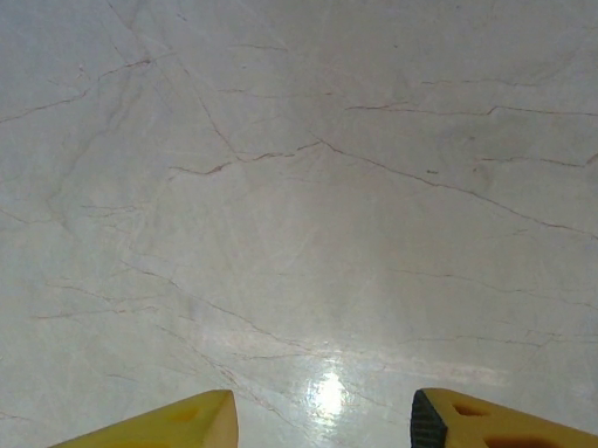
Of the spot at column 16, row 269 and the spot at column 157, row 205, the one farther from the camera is the spot at column 16, row 269.
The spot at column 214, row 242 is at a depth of 198 mm.
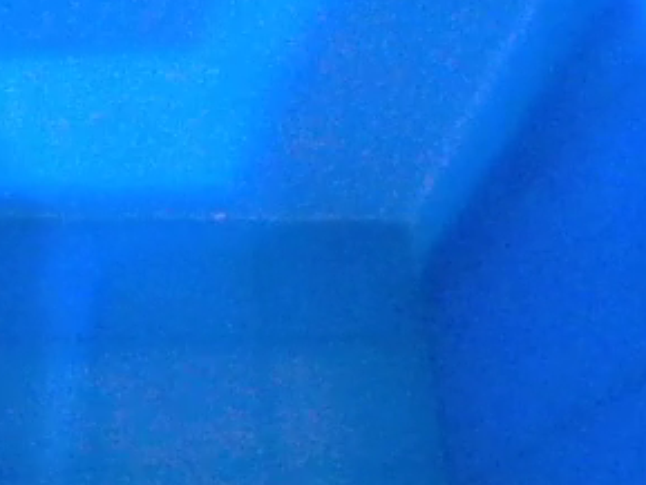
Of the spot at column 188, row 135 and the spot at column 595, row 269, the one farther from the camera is the spot at column 188, row 135.
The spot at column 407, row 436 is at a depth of 212 mm.
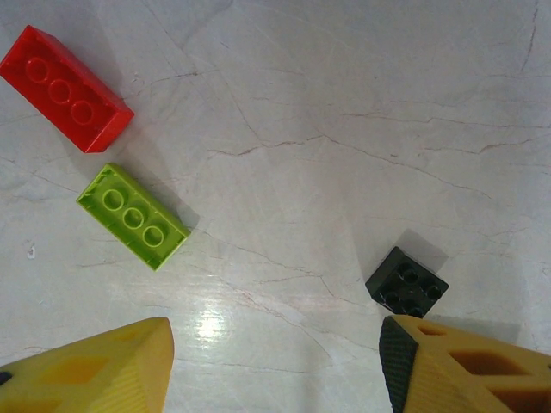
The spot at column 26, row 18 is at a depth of 197 mm.
